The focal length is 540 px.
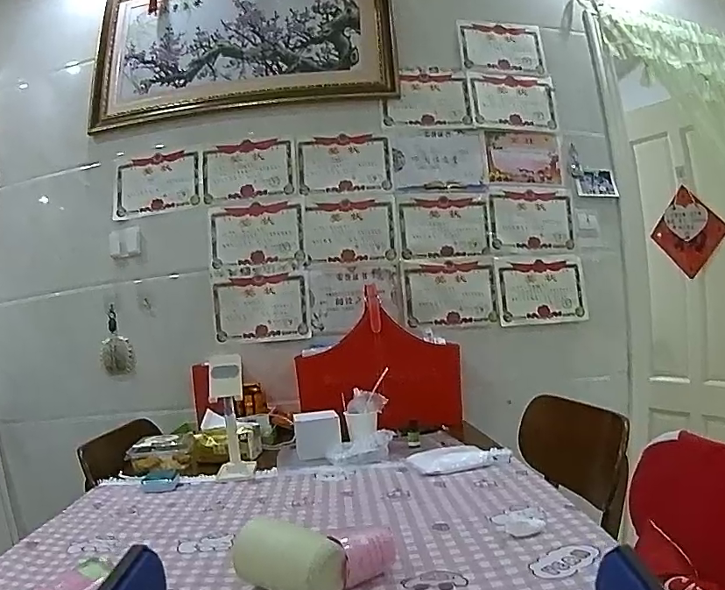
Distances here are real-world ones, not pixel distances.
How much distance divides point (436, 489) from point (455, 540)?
0.216 meters

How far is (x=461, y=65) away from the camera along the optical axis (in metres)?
1.596

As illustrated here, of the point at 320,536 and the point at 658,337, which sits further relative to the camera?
the point at 658,337

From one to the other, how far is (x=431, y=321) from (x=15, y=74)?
1713 mm

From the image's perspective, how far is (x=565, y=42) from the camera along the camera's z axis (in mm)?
1619

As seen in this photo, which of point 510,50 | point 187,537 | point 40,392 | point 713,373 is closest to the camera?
point 187,537

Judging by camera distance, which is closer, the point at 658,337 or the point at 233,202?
the point at 233,202

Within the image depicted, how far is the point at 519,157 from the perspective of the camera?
5.193 feet

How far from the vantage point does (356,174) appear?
5.125ft

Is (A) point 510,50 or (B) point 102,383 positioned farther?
(A) point 510,50

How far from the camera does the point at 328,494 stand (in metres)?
0.832

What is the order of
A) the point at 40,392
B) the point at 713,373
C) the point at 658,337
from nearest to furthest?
the point at 40,392 < the point at 713,373 < the point at 658,337

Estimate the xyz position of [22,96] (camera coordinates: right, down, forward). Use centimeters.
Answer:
(-118.0, -75.8, 155.1)

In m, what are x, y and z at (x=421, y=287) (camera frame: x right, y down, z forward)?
(0.168, -0.024, 1.546)

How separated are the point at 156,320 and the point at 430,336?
80.0cm

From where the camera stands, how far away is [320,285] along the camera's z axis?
1.538 metres

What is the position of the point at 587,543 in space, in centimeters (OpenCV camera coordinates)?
(26.7, 28.2, 54.8)

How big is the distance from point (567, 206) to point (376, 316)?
73.3 centimetres

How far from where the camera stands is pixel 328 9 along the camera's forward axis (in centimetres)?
158.1

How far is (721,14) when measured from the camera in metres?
1.674

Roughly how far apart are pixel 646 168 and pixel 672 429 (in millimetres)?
1240

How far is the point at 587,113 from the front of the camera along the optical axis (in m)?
1.604

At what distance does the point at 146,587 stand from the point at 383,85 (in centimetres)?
163.5
